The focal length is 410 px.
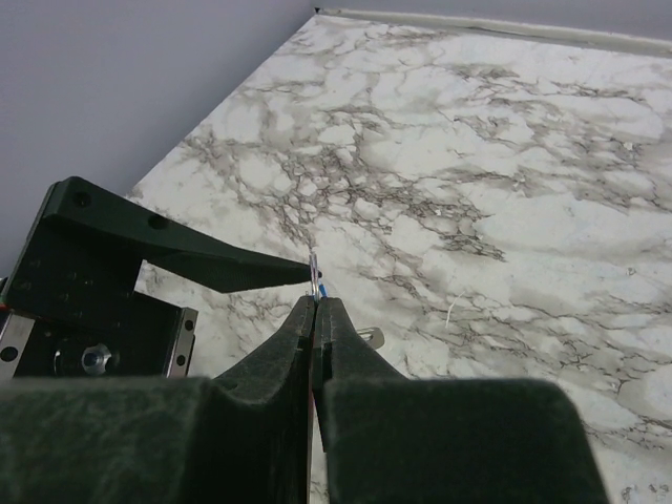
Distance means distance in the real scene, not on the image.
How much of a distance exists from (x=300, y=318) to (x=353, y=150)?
45.7 centimetres

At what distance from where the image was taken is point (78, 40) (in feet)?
1.866

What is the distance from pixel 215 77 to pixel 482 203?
1.784 ft

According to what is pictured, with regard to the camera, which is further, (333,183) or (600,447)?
(333,183)

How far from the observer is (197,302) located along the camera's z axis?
488 millimetres

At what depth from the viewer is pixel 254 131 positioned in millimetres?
639

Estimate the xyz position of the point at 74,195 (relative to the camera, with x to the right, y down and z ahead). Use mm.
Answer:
(-115, -25, 179)

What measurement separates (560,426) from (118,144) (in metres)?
0.755

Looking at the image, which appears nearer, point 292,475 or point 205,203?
point 292,475

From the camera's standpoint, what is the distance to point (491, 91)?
528mm

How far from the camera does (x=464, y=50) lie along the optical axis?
590 millimetres

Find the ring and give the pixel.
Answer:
(315,270)

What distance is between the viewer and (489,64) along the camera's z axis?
21.98 inches

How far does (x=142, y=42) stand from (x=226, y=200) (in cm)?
29.4

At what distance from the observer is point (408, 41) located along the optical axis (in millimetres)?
645

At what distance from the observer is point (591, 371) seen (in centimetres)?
32.6

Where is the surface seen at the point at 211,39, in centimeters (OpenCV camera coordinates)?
(-21.7, -36.9, 70.5)

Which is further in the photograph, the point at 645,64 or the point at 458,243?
the point at 645,64
